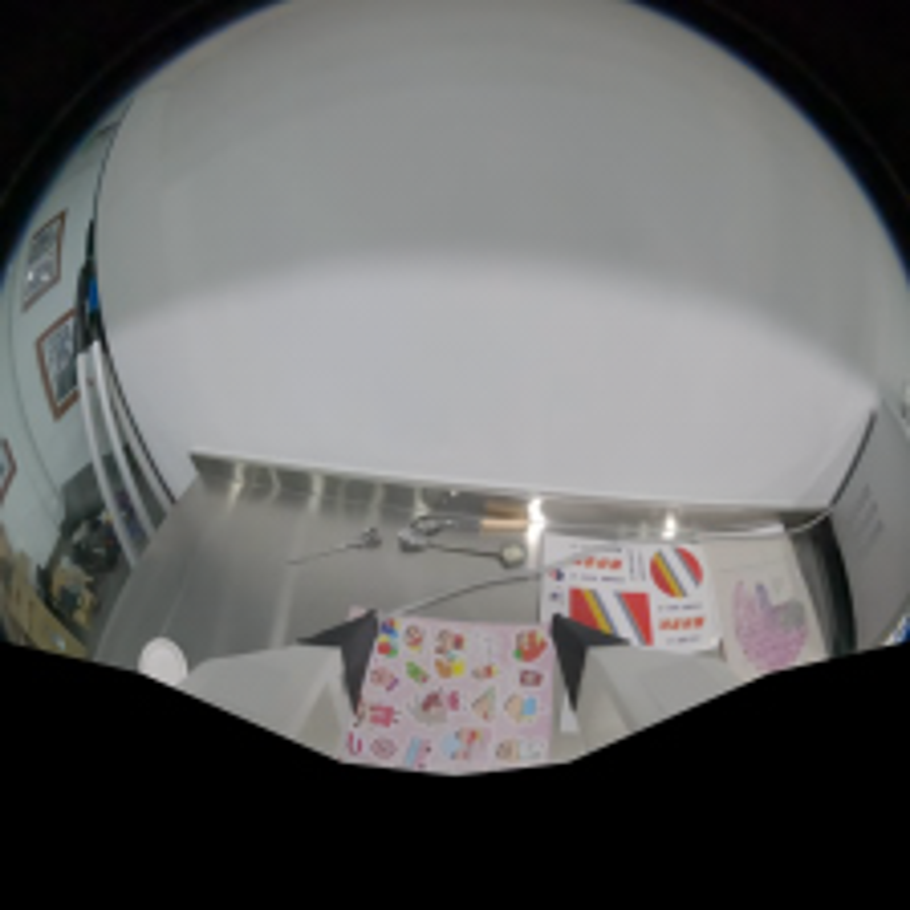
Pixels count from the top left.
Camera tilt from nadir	51 degrees
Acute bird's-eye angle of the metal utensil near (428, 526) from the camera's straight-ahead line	90 degrees
